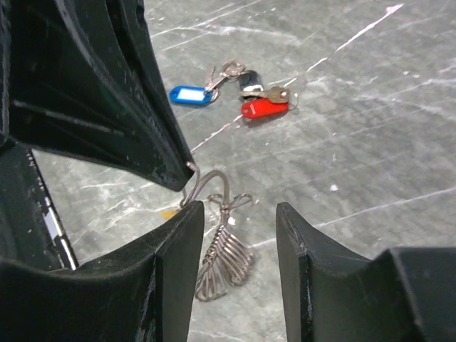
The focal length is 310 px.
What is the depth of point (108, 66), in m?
0.111
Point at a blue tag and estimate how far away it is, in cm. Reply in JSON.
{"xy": [184, 95], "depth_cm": 33.2}
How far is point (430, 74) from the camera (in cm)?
30.3
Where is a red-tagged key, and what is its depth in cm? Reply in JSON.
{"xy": [258, 108], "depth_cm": 30.6}
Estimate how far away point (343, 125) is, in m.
0.294
